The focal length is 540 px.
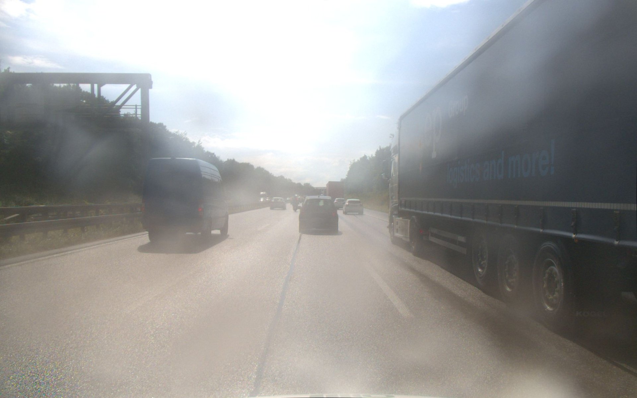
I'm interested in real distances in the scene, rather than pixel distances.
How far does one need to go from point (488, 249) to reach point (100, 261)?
349 inches

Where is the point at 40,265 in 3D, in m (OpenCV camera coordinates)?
(-6.34, 1.48, 11.99)

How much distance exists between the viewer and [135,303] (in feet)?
25.4

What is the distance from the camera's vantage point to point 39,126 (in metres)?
29.2

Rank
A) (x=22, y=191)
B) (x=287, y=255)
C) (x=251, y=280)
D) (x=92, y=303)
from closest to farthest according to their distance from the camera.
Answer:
(x=92, y=303) → (x=251, y=280) → (x=287, y=255) → (x=22, y=191)

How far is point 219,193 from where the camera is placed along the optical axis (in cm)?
1977

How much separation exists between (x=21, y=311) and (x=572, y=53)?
7.51 m

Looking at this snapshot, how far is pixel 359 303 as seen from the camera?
786 cm

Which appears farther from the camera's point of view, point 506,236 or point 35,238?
point 35,238

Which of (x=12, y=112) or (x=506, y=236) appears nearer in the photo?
(x=506, y=236)

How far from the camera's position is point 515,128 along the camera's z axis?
747 centimetres

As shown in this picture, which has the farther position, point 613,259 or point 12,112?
point 12,112

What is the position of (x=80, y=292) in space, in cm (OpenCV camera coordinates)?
(-398, 151, 877)

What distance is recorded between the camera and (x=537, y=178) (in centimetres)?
667

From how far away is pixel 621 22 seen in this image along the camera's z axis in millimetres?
5029

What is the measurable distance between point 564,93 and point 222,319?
4.82 metres

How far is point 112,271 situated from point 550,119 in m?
8.83

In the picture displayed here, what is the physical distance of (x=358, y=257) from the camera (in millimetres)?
14157

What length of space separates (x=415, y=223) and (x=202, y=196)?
6.58 meters

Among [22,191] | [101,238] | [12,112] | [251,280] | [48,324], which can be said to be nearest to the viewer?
[48,324]

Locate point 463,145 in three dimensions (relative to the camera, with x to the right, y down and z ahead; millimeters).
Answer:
(2608, -890, 9976)

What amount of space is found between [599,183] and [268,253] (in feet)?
34.8

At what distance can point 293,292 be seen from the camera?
898cm
